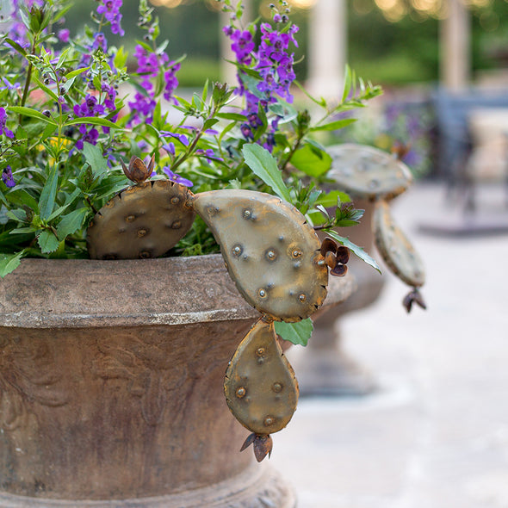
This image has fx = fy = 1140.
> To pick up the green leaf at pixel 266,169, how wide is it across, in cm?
2.9 centimetres, roughly.
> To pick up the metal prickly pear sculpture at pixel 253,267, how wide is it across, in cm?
35.1 centimetres, roughly.
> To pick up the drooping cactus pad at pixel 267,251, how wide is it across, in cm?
10.9 centimetres, roughly.
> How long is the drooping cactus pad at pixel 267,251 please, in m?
Best guess, 0.183 metres.
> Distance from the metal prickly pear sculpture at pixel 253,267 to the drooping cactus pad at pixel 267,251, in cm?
roughly 2.5 centimetres
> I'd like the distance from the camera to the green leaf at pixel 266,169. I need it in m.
1.421 metres, roughly.
